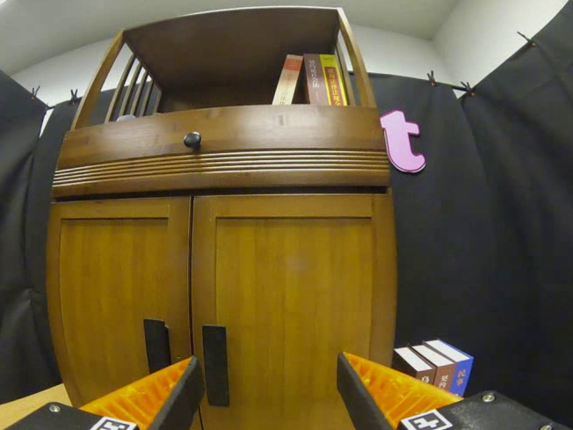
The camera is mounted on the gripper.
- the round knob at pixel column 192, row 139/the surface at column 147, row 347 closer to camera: the surface at column 147, row 347
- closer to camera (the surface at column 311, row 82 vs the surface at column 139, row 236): the surface at column 139, row 236
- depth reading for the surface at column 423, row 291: 85 cm
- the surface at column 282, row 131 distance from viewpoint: 41 cm
